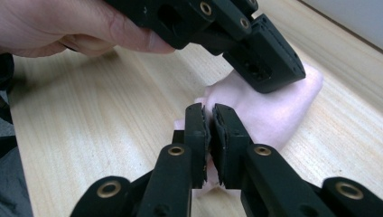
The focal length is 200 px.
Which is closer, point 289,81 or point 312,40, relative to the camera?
point 289,81

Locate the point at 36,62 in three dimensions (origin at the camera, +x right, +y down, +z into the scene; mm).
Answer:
(-139, -41, 175)

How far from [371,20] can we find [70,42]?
0.206 metres

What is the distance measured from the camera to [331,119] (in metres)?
0.127

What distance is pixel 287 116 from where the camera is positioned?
104 mm

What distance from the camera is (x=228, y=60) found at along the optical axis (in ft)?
0.333

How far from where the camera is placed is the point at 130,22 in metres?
0.080

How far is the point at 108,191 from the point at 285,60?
9.1 cm

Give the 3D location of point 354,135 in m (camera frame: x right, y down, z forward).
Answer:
(0.101, 0.017, 0.121)

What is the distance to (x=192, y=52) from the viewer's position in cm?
16.4

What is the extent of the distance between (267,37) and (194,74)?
7.3 cm

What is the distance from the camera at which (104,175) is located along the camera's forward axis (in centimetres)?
12.4

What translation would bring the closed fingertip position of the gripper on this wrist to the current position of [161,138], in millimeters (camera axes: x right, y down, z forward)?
(-29, 14, 20)

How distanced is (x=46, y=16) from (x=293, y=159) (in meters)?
0.146

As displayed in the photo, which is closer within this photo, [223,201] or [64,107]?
[223,201]

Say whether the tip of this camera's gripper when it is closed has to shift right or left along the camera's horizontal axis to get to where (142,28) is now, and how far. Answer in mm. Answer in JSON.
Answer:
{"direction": "left", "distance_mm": 29}

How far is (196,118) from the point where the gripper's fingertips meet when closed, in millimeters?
30

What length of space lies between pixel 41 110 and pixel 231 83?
0.147 meters

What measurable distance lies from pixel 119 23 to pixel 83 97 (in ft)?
0.311

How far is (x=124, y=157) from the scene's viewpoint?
128 mm

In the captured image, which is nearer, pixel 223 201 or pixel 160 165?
pixel 160 165

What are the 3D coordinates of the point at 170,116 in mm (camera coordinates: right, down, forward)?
(-15, 6, 139)

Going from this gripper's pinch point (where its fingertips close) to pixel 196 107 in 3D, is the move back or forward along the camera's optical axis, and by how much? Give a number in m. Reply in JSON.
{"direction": "back", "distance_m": 0.019}

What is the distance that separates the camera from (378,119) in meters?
0.124

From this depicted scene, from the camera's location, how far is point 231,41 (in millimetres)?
85

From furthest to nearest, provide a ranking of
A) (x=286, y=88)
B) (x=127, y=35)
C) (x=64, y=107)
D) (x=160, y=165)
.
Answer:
1. (x=64, y=107)
2. (x=286, y=88)
3. (x=127, y=35)
4. (x=160, y=165)

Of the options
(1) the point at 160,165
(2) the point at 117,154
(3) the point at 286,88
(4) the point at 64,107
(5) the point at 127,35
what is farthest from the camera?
(4) the point at 64,107
